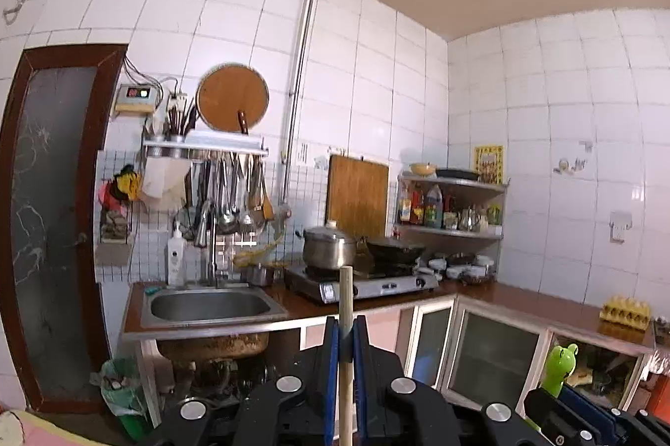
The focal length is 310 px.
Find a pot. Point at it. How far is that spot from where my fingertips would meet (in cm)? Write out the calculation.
Where the fingertips would meet: at (344, 330), depth ~ 13.1 cm
Pot: at (329, 249), depth ~ 130.6 cm
Ahead = object depth - fingertip depth = 130.6 - 13.1 = 117.5 cm
Right of the fingertips ~ -6.5 cm
Down from the fingertips ~ -3.9 cm
Total distance = sqrt(ahead**2 + right**2 + down**2) = sqrt(117.5**2 + (-6.5)**2 + (-3.9)**2) = 117.7 cm
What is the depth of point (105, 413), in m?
1.044
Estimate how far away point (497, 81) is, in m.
1.849
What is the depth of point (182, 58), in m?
1.123
